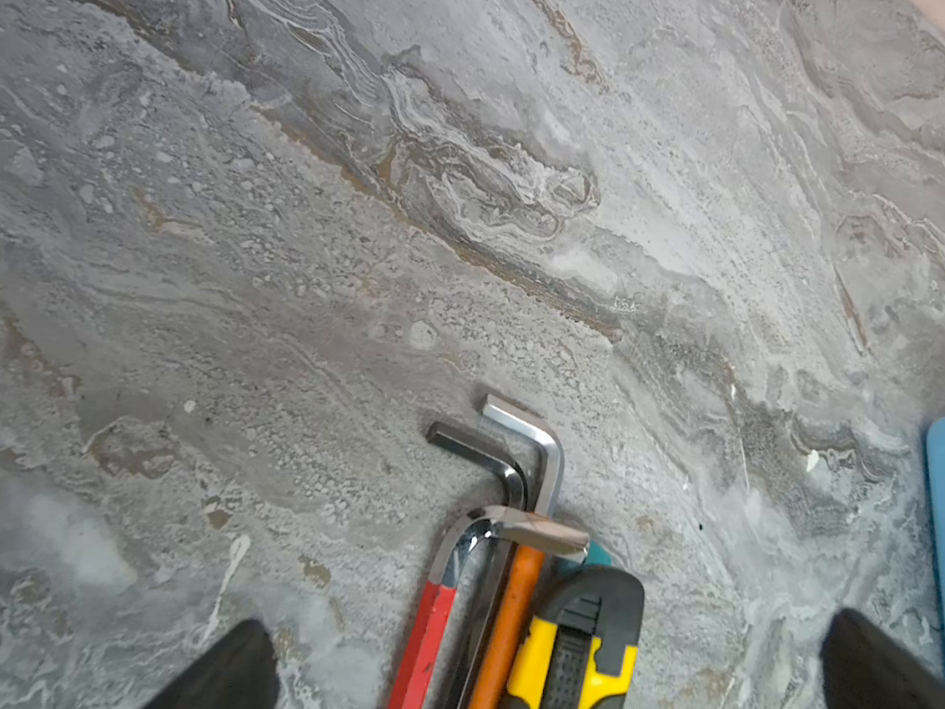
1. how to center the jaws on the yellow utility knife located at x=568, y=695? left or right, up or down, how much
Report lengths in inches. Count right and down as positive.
[+0.3, +3.9]
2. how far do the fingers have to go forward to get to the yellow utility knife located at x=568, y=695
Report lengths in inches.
2.1
